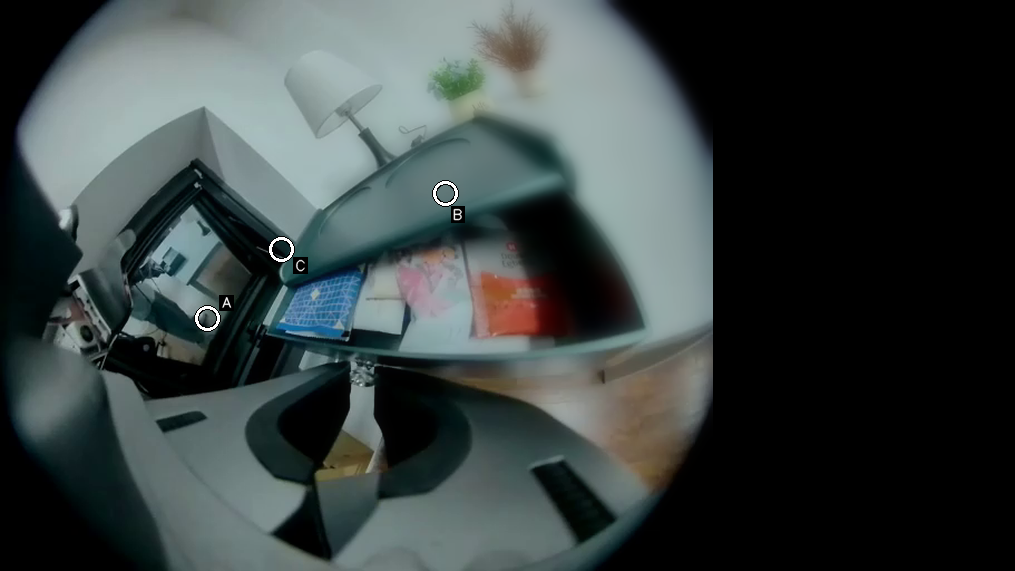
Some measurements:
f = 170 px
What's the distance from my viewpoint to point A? 993 mm
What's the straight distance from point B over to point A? 1532 mm
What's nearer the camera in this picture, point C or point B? point B
